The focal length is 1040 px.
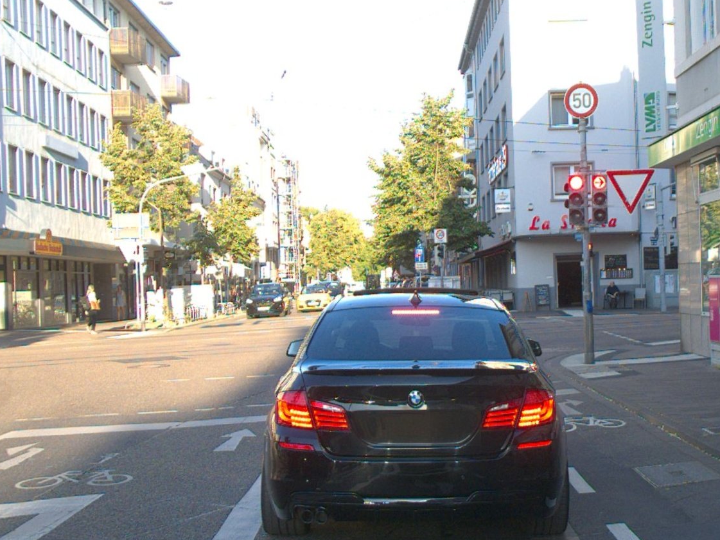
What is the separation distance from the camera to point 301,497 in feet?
18.1

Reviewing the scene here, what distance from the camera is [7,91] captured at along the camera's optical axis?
131 feet

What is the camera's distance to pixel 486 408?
551 centimetres

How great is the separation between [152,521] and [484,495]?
2618 millimetres

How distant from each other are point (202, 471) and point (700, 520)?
13.8 feet

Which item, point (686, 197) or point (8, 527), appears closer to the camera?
point (8, 527)

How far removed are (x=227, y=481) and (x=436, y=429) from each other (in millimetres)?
3218

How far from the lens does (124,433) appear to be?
11295mm

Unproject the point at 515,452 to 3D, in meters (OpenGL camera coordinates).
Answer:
(0.83, -0.93, -5.47)

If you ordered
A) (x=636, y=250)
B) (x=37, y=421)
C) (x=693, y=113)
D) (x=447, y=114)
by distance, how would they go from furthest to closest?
(x=447, y=114) → (x=636, y=250) → (x=693, y=113) → (x=37, y=421)

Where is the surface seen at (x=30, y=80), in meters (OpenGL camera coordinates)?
(-13.05, 7.19, -42.62)

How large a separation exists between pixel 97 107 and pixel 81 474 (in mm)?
45114

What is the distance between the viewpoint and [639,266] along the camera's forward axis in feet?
152

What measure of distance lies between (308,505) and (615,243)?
139 ft

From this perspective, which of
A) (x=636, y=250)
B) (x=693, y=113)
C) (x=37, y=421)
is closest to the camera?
(x=37, y=421)

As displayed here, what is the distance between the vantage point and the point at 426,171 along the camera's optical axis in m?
51.2

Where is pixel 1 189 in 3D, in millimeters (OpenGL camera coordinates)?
(-12989, 2806, -38988)

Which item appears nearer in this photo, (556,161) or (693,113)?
(693,113)

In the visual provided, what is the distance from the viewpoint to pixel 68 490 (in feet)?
26.7

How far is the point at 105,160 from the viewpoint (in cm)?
4546

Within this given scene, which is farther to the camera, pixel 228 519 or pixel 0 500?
pixel 0 500

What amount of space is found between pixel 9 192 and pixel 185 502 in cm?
3440

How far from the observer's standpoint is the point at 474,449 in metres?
5.48
